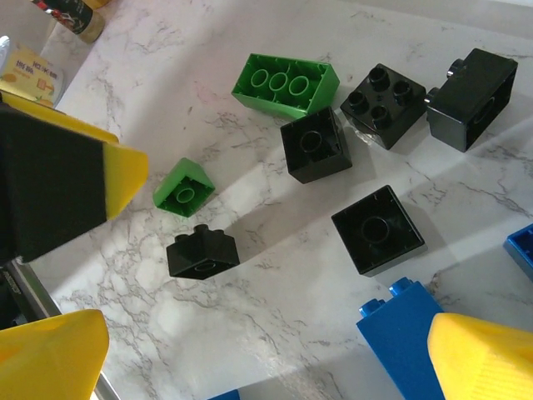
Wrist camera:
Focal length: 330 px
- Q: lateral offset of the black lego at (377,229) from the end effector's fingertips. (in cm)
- 5.1 centimeters to the right, more or less.
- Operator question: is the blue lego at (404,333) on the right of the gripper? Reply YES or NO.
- YES
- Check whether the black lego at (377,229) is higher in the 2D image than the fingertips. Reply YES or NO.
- YES.
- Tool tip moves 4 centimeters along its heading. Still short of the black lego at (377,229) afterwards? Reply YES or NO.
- YES
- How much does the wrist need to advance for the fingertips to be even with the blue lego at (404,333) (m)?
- Still 0.025 meters.
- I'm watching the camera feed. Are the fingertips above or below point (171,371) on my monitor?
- The fingertips appear above point (171,371) in the photo.
